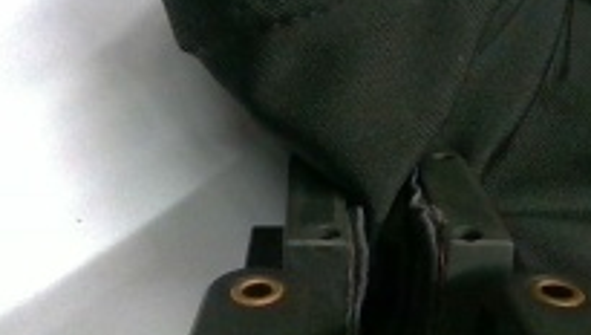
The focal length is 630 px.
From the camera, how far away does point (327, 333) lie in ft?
0.274

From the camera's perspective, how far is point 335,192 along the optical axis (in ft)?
0.305

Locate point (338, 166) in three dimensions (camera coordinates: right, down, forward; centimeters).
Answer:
(0.6, 0.0, 9.2)

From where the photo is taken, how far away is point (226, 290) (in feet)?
0.244

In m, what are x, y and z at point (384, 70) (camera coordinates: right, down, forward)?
(0.014, -0.015, 0.098)

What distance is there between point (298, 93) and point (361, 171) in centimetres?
1.5

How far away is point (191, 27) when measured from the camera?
9.4cm

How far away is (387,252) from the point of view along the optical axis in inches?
3.79

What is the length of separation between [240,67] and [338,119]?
0.054 ft

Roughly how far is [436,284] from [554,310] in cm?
1.5

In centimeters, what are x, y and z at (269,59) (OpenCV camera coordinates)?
(-0.4, -1.6, 9.3)

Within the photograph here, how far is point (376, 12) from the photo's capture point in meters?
0.100

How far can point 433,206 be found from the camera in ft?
0.281

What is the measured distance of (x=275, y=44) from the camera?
0.093m

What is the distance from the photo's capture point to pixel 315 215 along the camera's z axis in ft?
0.287
